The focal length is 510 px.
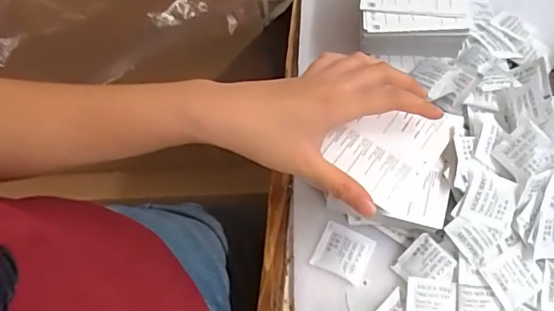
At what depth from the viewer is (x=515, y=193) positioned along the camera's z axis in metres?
0.379

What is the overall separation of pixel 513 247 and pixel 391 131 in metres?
0.134

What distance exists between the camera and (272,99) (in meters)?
0.360

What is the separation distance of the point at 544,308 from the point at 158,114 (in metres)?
0.321

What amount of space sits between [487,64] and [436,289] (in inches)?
7.91

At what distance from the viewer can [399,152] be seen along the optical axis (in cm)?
39.0

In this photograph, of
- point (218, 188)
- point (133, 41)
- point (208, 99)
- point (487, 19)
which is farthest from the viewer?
point (218, 188)

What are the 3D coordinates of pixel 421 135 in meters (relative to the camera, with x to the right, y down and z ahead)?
(0.115, -0.016, 0.396)

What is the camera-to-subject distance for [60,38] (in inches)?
21.87

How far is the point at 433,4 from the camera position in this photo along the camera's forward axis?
1.426ft

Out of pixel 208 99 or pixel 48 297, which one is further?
pixel 208 99

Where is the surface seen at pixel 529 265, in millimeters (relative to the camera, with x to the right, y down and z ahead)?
(199, 86, 377)

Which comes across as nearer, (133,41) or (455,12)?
(455,12)

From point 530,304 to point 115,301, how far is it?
0.299 metres

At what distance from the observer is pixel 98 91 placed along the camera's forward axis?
372 mm

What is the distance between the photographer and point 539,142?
38.0 cm

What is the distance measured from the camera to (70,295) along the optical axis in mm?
302

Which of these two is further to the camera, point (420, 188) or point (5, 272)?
point (420, 188)

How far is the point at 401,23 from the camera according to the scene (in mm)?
438

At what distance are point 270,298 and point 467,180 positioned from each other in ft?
0.600

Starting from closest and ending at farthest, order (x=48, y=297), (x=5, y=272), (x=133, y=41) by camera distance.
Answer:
(x=5, y=272), (x=48, y=297), (x=133, y=41)

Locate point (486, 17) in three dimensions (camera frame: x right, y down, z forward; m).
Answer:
(0.209, -0.139, 0.493)

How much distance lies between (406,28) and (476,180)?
0.486ft
